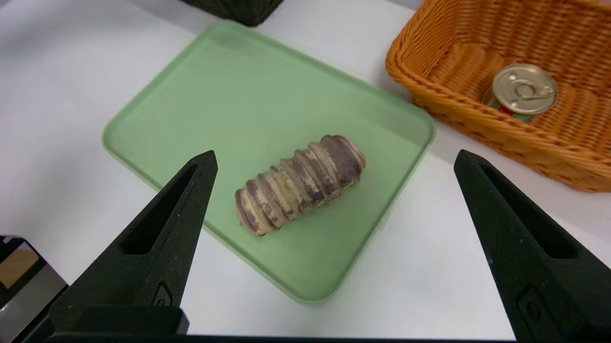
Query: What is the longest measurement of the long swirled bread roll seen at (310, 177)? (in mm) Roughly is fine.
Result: 150
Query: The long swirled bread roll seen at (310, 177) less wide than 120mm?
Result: yep
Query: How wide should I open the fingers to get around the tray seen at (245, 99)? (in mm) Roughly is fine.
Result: 268
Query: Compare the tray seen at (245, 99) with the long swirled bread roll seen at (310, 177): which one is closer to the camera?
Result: long swirled bread roll
